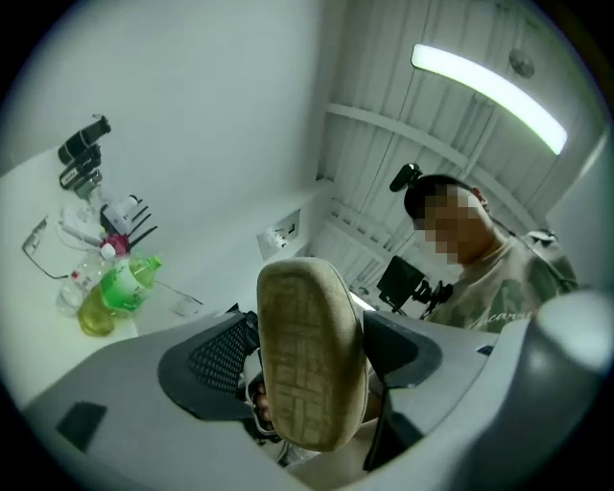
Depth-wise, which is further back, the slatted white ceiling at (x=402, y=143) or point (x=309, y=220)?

point (x=309, y=220)

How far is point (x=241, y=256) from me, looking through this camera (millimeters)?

1280

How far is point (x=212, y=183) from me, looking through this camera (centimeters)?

88.1

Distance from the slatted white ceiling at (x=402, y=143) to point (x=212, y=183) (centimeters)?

170.6

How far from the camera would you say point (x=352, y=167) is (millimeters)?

1625

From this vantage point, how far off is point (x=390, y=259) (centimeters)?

189.3

